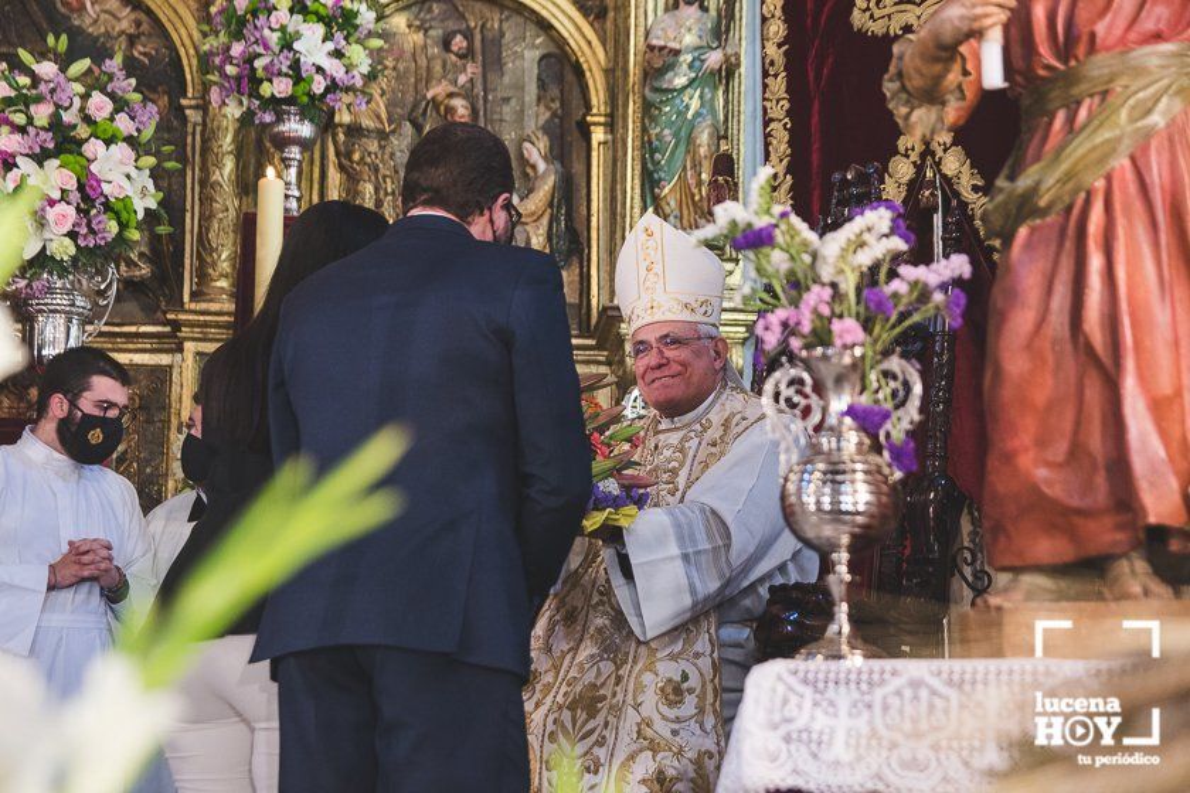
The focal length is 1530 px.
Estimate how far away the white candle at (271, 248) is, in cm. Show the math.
Opposite edges: (268, 166), (262, 301)
Real span ≈ 32.2 cm
Span in the image = √((268 − 262)² + (301 − 166)²) = 135 px
Distance from the camera = focal length × real span / span in the image = 1530 × 32.2 / 135 = 364.9 cm
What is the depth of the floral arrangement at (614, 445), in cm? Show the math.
Opposite edges: (611, 376), (612, 528)
Real span ≈ 36.2 cm
Span in the image = √((612 − 611)² + (528 − 376)²) = 152 px
Distance from the camera = focal length × real span / span in the image = 1530 × 36.2 / 152 = 364.4 cm
